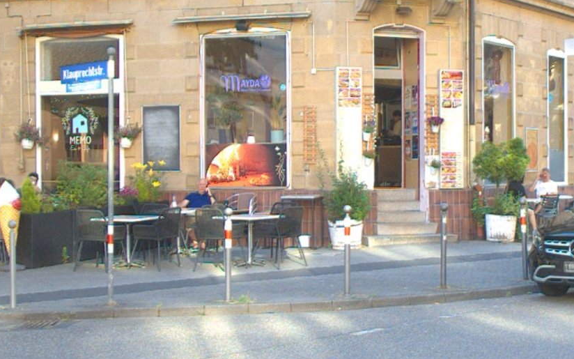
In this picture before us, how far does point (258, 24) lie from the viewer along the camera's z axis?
2067 cm

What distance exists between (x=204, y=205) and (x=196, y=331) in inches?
333

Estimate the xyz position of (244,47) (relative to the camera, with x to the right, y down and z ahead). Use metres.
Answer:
(-0.87, -2.61, 23.35)

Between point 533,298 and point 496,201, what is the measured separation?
6.96 m

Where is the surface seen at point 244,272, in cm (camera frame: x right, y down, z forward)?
(-62, 129, 1651)

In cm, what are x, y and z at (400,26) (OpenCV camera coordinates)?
(209, -268, 2060)

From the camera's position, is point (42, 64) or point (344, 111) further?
point (42, 64)

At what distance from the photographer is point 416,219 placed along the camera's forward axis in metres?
20.6

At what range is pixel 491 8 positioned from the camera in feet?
71.8

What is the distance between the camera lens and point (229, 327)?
11760 millimetres

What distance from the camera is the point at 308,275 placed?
16.0m

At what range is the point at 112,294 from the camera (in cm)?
1438

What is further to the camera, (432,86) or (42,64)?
(42,64)

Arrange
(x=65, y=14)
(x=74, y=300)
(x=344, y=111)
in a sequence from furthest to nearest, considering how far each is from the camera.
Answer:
1. (x=65, y=14)
2. (x=344, y=111)
3. (x=74, y=300)

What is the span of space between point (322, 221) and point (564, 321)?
29.8 feet

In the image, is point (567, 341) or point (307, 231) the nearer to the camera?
point (567, 341)

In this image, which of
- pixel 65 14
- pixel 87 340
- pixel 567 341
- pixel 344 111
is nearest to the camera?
pixel 567 341

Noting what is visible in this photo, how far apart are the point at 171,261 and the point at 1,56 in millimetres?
6873

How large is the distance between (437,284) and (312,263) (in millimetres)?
3177

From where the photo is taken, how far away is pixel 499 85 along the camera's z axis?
22810 millimetres

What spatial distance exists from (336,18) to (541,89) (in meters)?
5.79

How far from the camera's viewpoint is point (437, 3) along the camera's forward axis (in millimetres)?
20622

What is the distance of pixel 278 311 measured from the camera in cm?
1306
